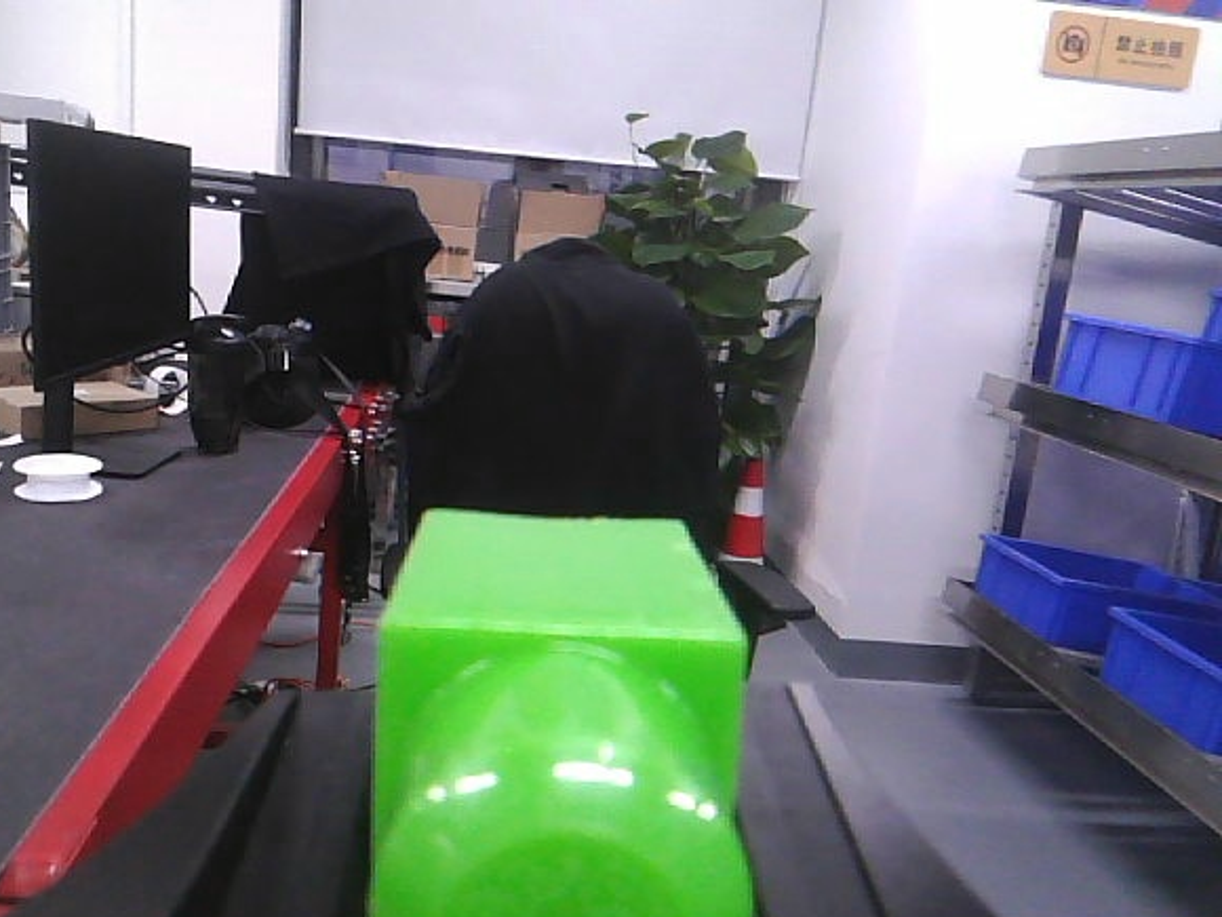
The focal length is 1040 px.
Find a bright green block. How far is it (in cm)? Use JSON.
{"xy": [563, 873], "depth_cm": 7.7}
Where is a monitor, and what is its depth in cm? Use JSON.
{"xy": [110, 194], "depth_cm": 142.0}
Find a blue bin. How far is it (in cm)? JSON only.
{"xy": [1164, 658], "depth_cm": 195.2}
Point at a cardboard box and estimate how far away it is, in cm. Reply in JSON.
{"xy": [11, 410], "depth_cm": 152.1}
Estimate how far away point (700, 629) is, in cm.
9.1
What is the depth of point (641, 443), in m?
1.79
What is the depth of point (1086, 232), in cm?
254.7
